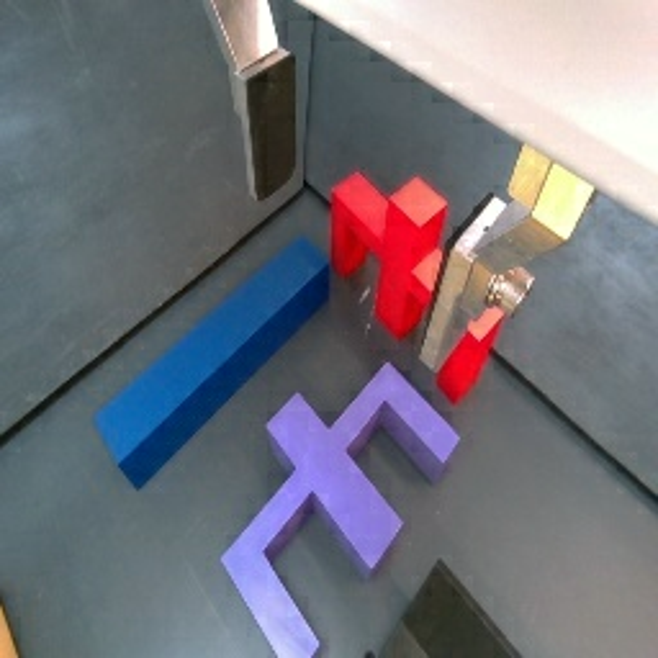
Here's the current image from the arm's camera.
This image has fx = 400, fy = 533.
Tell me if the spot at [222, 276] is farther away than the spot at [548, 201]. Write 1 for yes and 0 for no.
1
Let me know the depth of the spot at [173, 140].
Around 36.2cm
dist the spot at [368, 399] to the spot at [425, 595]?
Around 10.1cm
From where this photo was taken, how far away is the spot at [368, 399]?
Around 29.3cm
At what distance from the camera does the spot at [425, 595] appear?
Around 23.9cm
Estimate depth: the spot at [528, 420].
Around 31.8cm
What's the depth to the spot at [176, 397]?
Around 28.6cm
